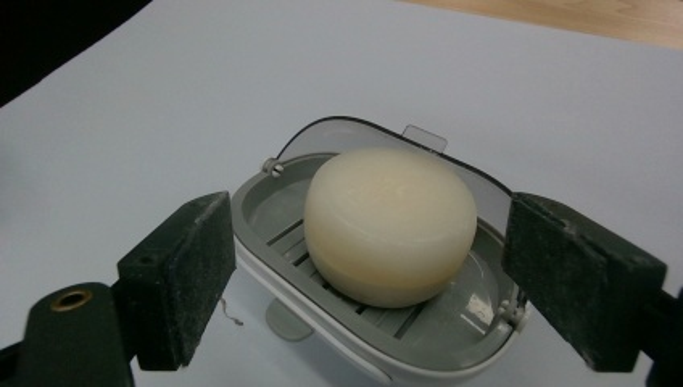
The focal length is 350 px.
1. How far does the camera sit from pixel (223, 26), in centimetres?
35.5 cm, roughly.
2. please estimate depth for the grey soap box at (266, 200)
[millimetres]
169 mm.
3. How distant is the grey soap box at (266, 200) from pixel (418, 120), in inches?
Around 4.9 in, point to point.
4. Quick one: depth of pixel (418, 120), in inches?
I'd say 9.3 in.
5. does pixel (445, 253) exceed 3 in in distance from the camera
Yes
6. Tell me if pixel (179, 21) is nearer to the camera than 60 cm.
Yes
